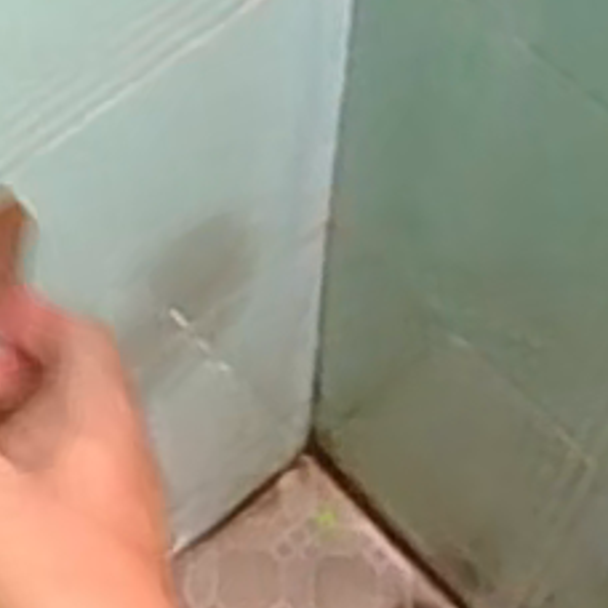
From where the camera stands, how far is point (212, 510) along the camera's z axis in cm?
116.4

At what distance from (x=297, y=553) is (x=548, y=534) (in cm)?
26.6

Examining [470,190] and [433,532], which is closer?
[470,190]

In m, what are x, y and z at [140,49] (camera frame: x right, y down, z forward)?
(-0.065, -0.101, 0.623)

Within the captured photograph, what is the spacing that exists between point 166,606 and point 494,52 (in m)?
0.367

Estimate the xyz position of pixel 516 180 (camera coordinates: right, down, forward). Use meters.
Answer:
(0.095, -0.056, 0.721)

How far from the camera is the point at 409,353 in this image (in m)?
0.948

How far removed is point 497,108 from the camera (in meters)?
0.698

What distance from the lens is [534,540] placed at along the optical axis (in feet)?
3.240

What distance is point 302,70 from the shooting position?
0.760m

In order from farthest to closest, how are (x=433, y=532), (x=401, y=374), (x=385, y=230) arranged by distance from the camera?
(x=433, y=532)
(x=401, y=374)
(x=385, y=230)

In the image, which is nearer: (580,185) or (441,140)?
(580,185)

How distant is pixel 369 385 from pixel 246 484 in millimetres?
189

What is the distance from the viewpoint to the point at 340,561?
1186mm

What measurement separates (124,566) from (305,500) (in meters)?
0.847

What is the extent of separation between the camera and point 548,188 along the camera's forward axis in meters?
0.703

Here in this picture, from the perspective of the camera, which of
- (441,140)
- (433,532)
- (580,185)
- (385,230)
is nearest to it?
(580,185)

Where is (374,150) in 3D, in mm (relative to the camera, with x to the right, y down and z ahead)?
(36, -78, 813)

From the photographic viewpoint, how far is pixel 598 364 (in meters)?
0.771

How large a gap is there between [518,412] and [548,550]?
0.146 metres

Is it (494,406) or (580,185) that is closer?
(580,185)

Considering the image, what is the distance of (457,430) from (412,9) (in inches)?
13.96

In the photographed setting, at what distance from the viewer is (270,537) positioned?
1.185m
